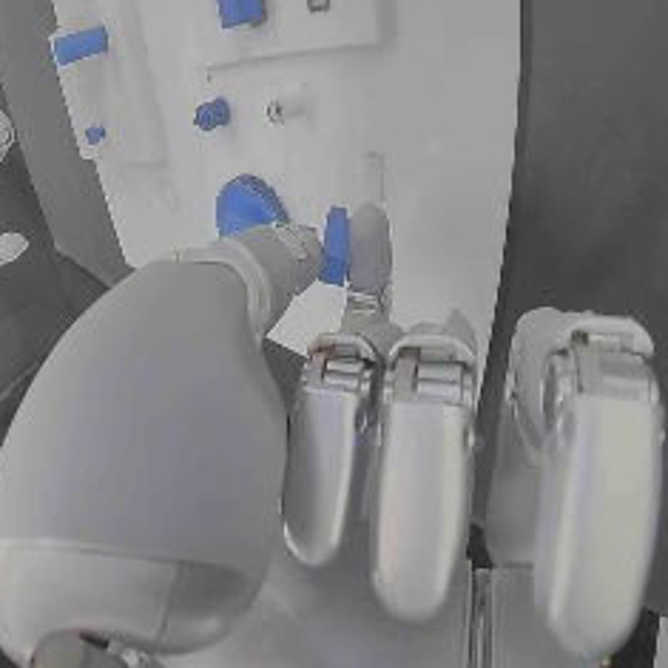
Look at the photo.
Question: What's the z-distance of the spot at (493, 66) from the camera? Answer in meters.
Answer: Roughly 0.124 meters

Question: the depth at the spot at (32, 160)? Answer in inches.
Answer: Roughly 18.9 inches

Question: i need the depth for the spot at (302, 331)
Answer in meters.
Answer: Roughly 0.255 meters

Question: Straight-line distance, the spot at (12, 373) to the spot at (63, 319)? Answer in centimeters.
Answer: Roughly 24.4 centimeters

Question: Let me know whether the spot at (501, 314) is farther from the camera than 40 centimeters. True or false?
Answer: False

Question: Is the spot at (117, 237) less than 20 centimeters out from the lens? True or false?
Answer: False

